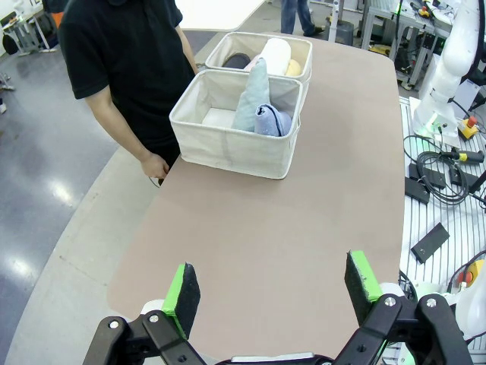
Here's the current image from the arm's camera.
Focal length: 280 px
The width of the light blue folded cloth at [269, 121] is 0.058 m.
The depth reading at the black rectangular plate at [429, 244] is 0.670 m.
